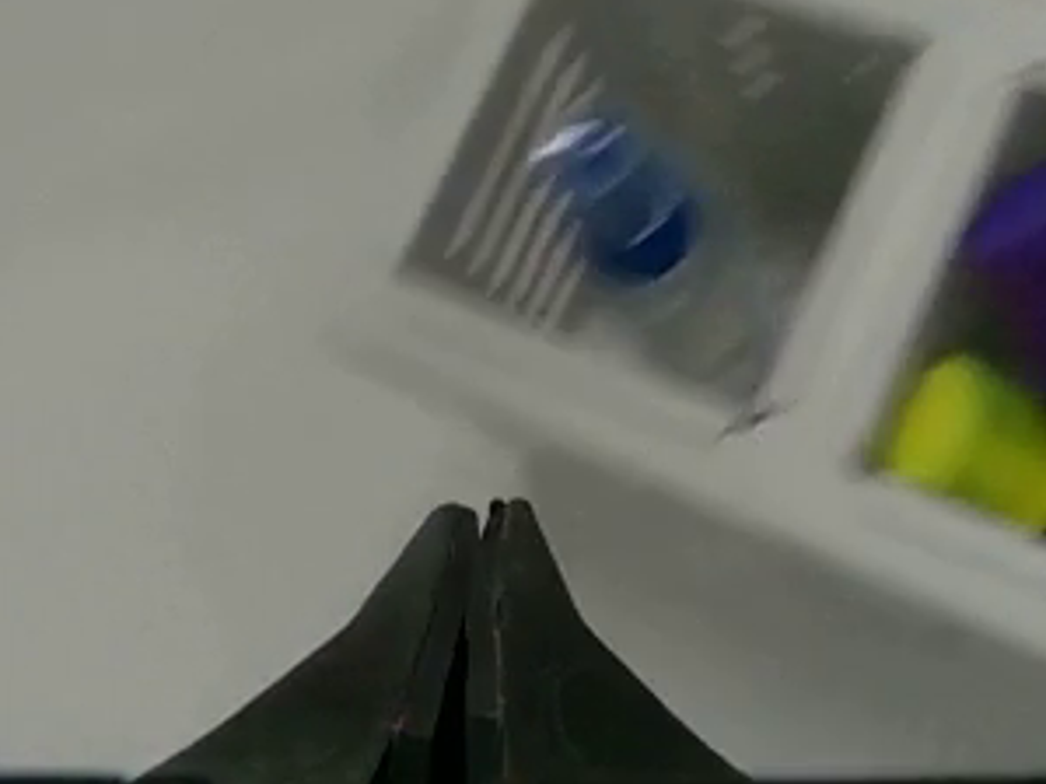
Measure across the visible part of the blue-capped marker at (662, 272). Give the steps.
Actual size: about 2.7 cm
Endpoints: (609, 301), (739, 232)
Size in pixels = sqrt((739 - 609)^2 + (301 - 232)^2) = 147 px
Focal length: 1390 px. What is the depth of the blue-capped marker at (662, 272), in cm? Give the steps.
Distance from the camera = focal length * actual size / size in pixels = 1390 * 2.7 / 147 = 25.5 cm
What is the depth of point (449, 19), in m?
0.421
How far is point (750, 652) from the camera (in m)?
0.350
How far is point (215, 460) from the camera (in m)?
0.412
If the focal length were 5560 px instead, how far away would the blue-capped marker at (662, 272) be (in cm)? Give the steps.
Distance from the camera = focal length * actual size / size in pixels = 5560 * 2.7 / 147 = 102.1 cm
